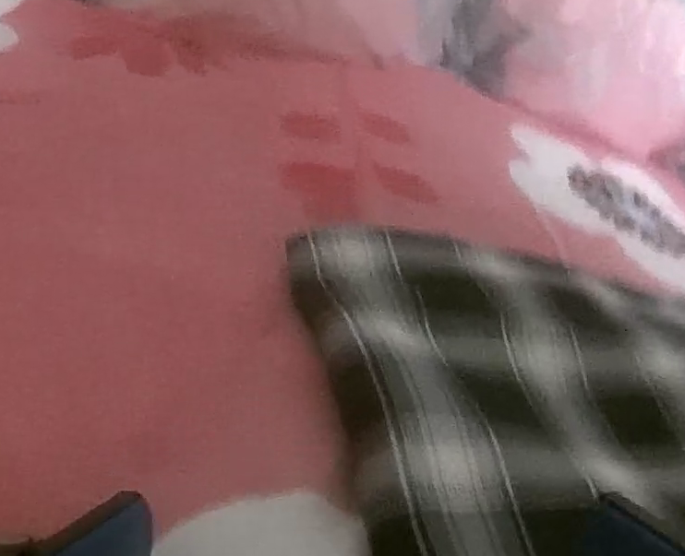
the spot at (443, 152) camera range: 51 centimetres
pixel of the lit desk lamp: Not in view
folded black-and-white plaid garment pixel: (547, 408)
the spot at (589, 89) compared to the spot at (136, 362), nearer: The spot at (136, 362)
